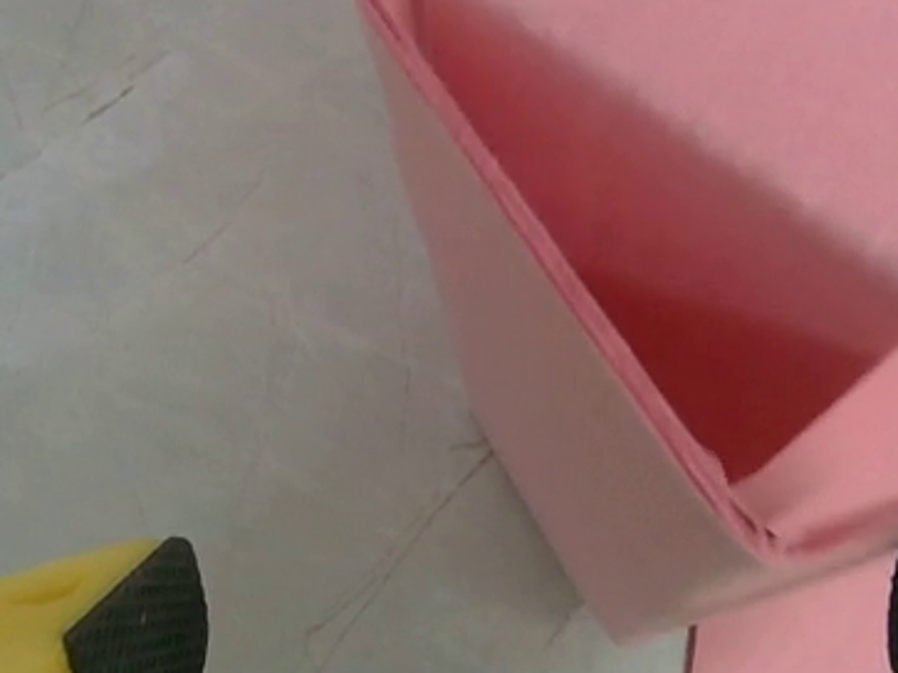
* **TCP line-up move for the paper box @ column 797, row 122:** 1 cm to the right / 5 cm up
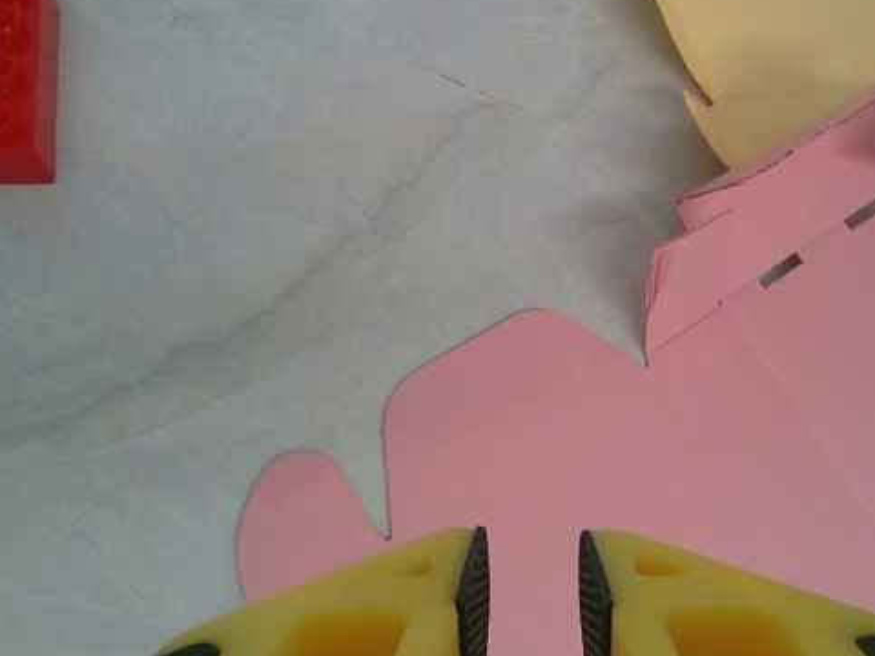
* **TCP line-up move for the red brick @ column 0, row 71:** 15 cm to the left / 4 cm up
